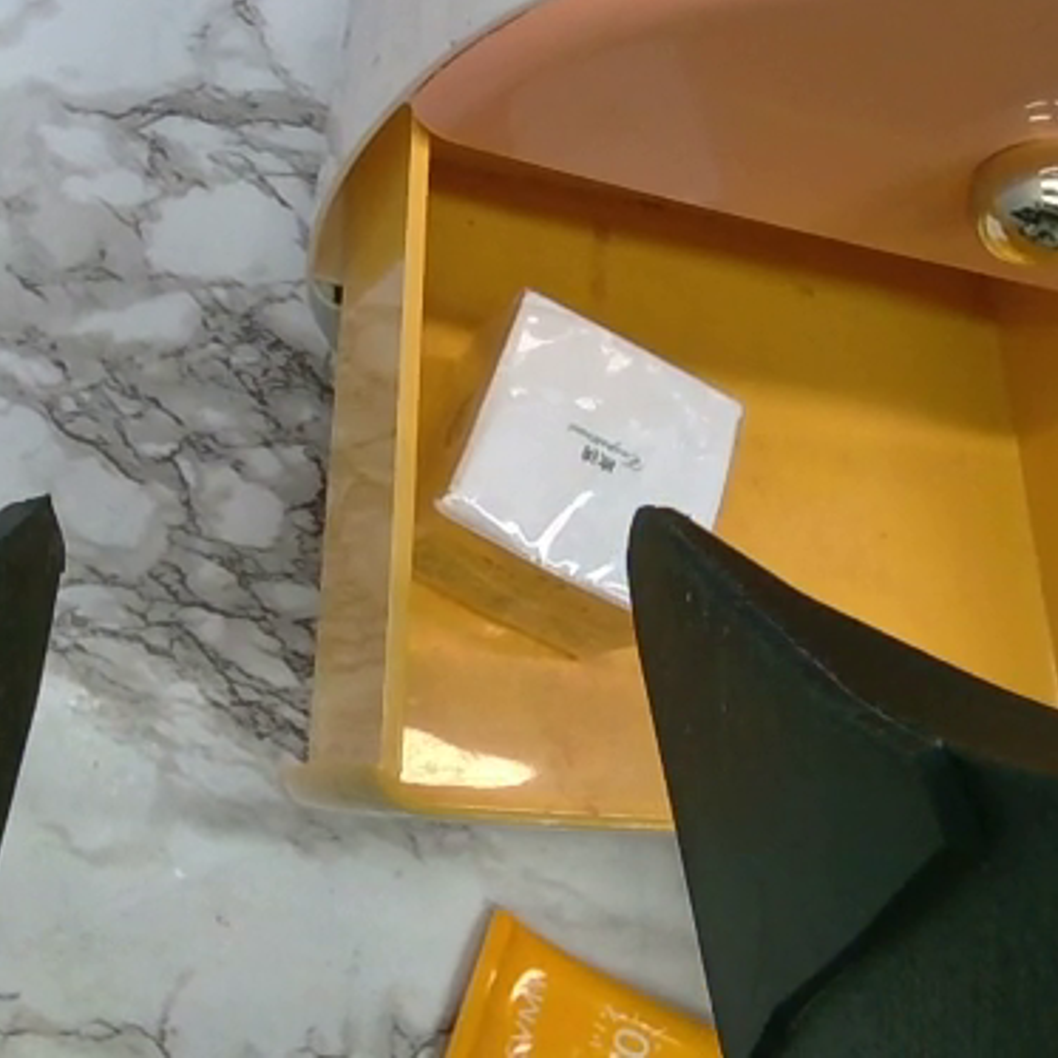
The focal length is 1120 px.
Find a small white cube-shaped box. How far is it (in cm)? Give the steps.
Position in the image: (594, 432)
Edge pixels: (514, 626), (645, 350)
Size in the image = sqrt((645 - 514)^2 + (626 - 350)^2) = 306 px
Physical size: about 6.8 cm
Distance = focal length * physical size / size in the image = 1120 * 6.8 / 306 = 24.9 cm
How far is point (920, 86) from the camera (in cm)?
18.9
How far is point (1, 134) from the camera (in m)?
0.37
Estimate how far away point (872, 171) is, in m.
0.21
